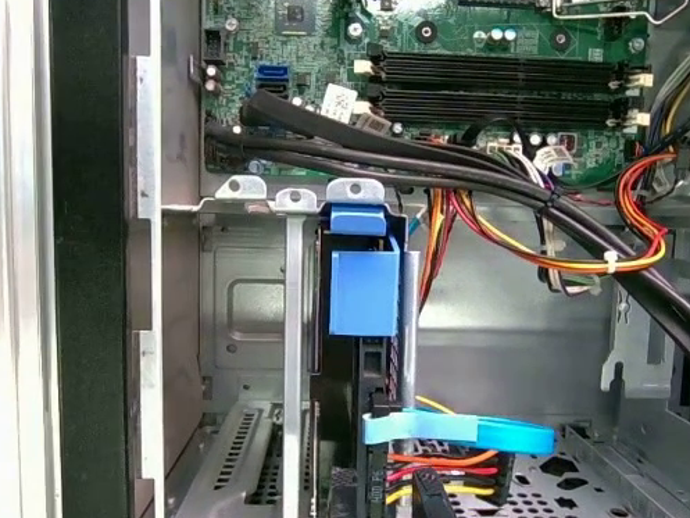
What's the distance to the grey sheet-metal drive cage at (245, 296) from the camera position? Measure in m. About 0.323 m.
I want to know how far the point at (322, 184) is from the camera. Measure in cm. It's roughly 31.2 cm from the lens.
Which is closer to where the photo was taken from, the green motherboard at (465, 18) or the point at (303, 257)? It's the point at (303, 257).
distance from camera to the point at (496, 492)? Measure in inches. About 7.2 in from the camera.
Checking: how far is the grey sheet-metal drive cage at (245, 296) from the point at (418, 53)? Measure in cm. Looks like 16.7 cm.
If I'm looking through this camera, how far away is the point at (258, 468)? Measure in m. Approximately 0.239 m.
